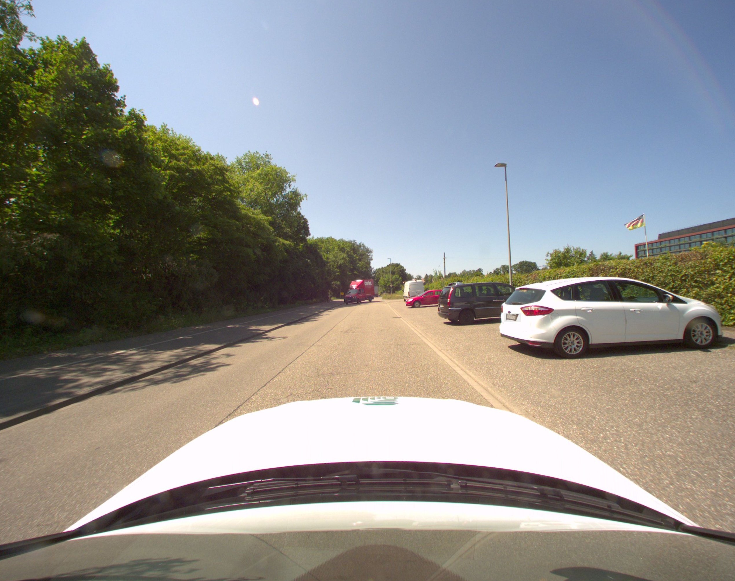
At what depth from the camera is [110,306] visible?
11134mm

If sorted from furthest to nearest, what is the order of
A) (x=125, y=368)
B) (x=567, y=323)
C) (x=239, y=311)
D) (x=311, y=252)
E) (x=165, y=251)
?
(x=311, y=252)
(x=239, y=311)
(x=165, y=251)
(x=125, y=368)
(x=567, y=323)

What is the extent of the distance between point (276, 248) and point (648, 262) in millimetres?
23160

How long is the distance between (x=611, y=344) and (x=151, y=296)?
59.9ft

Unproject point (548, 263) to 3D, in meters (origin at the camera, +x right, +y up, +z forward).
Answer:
(10.64, 1.55, 16.34)

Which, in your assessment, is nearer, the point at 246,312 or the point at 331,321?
the point at 331,321

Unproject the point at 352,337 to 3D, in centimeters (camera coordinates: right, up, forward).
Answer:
(-52, -160, 968)

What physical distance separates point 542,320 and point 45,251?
13677 millimetres

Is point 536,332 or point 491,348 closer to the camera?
point 536,332

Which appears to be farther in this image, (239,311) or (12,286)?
(239,311)

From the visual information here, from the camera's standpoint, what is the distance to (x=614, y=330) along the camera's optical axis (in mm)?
5675

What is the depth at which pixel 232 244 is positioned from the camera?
20057mm

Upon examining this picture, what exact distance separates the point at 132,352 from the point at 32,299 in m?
4.79

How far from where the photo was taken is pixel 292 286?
3390 centimetres

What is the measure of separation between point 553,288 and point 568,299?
0.35 metres

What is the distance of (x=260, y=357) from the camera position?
7.41 m

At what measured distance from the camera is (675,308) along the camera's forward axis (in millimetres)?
5684

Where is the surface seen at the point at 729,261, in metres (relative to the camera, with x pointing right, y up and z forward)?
(8.92, 0.72, 6.80)

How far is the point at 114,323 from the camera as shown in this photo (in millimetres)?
11365

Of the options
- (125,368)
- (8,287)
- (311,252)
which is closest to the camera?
(125,368)

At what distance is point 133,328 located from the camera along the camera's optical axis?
12692 millimetres

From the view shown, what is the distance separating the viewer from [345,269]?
249 ft

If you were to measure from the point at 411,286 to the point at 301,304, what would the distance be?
14.1 meters
